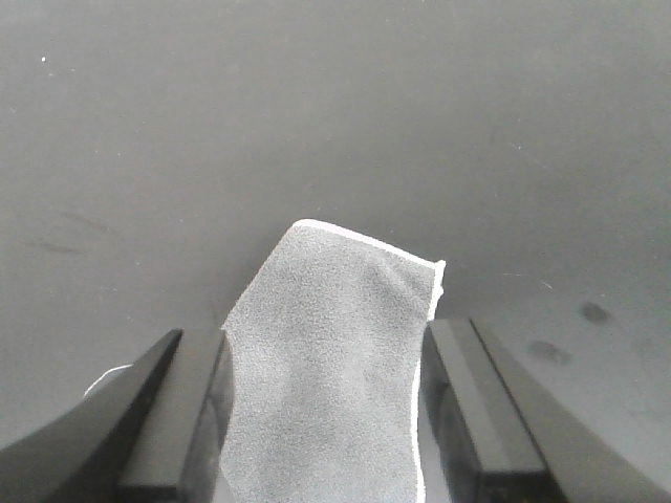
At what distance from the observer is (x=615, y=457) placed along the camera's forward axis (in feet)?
0.240

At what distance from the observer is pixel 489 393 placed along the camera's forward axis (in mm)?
89

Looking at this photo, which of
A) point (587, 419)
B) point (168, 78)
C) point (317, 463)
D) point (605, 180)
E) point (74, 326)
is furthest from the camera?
point (168, 78)

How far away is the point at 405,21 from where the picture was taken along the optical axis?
0.391 m

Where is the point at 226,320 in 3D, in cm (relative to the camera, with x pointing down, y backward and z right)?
(5.5, -31.1, -5.8)

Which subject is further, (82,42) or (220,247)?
(82,42)

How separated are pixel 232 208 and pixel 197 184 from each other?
0.097ft

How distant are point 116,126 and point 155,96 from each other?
0.112ft

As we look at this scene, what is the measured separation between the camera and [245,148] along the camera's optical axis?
0.355 meters

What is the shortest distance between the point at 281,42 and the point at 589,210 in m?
0.244

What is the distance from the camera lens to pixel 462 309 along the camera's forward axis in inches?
12.22

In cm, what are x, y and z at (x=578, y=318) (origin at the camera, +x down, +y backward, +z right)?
(5.3, -30.9, 15.1)

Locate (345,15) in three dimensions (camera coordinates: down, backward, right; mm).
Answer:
(-162, -394, 17)

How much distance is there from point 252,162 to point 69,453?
0.292 meters

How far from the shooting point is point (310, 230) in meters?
0.324

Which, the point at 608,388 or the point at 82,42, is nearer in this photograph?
the point at 608,388

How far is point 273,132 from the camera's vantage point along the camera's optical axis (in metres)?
0.359

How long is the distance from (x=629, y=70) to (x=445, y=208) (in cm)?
17.4

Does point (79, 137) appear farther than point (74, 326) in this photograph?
Yes

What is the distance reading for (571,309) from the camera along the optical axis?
1.020 ft

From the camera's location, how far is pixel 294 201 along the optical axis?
34.0 cm

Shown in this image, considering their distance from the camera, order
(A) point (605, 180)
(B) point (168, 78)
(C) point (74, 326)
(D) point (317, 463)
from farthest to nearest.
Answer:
1. (B) point (168, 78)
2. (A) point (605, 180)
3. (C) point (74, 326)
4. (D) point (317, 463)

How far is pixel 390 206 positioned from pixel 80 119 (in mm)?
225
